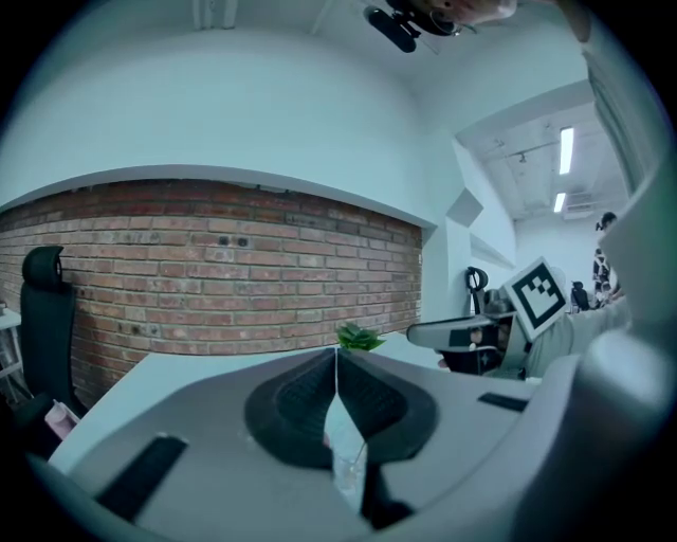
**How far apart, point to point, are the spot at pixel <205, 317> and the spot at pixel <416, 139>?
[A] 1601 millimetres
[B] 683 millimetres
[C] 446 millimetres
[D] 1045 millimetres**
A

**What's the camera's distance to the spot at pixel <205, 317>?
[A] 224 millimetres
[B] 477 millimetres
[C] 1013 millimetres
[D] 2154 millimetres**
B

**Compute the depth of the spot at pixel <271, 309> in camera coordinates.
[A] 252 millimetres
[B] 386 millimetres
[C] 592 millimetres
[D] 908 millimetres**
C

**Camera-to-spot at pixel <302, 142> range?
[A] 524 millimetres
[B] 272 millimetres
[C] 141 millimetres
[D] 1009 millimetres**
A

